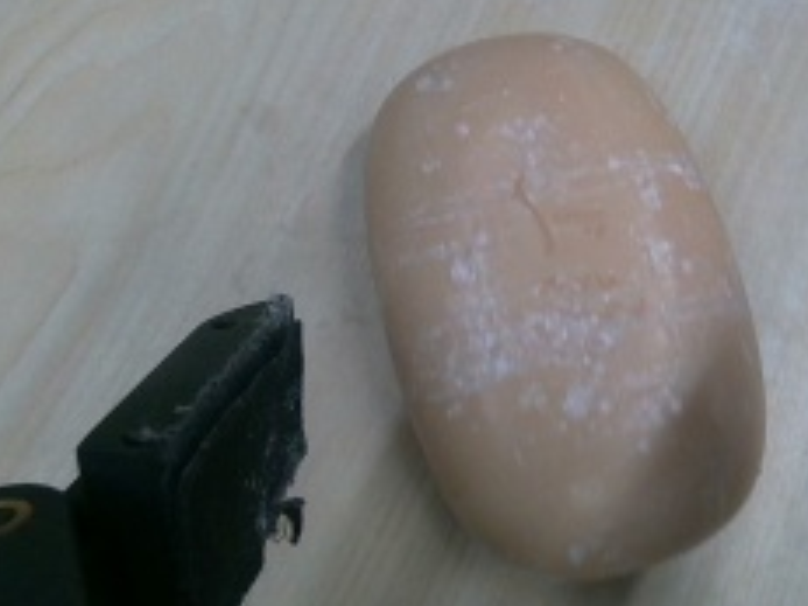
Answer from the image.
Quick one: depth of the soap? No need to be exact. Spell it out. Eleven centimetres.
Edge to edge, how wide is the soap? No need to be exact. Spell it out. Six centimetres.
